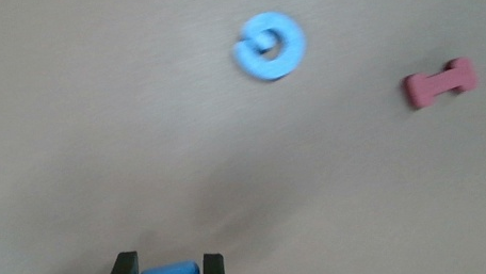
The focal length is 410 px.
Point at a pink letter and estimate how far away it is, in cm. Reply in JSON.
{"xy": [440, 83], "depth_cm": 20.1}
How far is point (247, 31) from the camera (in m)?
0.199
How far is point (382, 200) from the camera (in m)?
0.207
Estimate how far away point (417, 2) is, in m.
0.208
